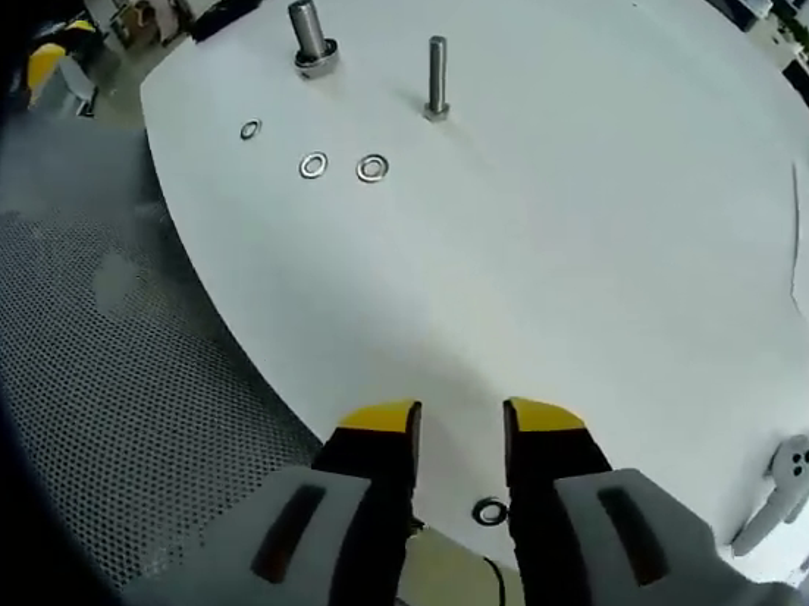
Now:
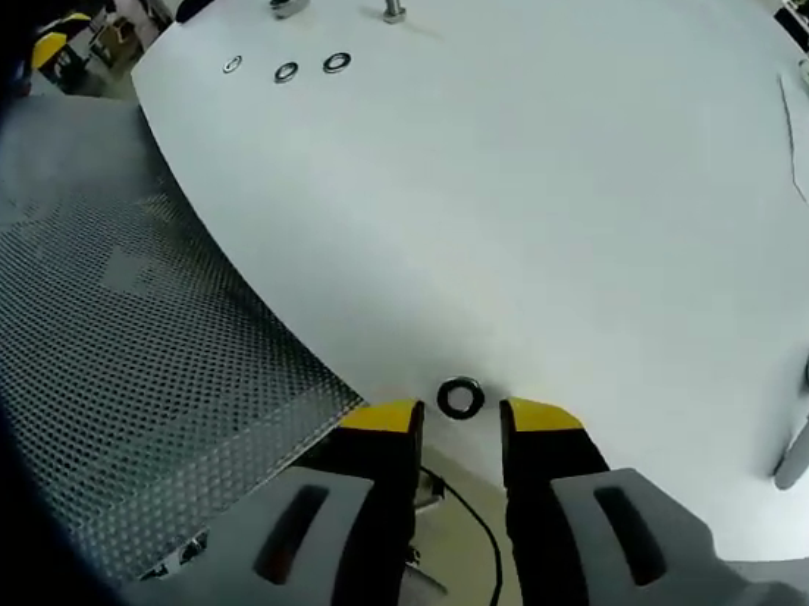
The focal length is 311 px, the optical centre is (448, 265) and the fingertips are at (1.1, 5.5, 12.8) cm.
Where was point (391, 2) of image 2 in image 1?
[435, 97]
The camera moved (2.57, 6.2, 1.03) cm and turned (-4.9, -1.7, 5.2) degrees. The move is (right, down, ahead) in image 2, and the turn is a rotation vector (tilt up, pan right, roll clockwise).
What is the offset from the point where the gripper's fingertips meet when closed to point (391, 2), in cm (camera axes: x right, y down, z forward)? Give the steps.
Match in image 1: (435, 97)
Lens distortion: too large to triangulate
Estimated depth ≈ 15.3 cm
Right of the camera ≈ -3.9 cm
Down from the camera ≈ -18.1 cm
From the fingertips = (right, down, depth) - fingertips = (-3.9, -18.1, 15.3) - (1.1, 5.5, 12.8) = (-5.0, -23.6, 2.5) cm
Between the fingers? no
